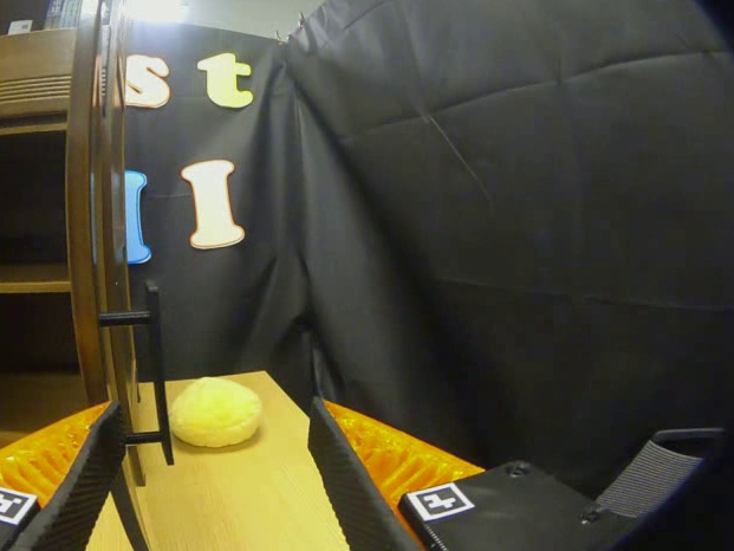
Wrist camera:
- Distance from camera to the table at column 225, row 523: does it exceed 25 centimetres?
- Yes
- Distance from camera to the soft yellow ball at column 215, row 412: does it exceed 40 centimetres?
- Yes
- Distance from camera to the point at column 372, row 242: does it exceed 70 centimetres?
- Yes
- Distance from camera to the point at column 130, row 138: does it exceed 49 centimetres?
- Yes
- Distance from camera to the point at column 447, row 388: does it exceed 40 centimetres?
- Yes
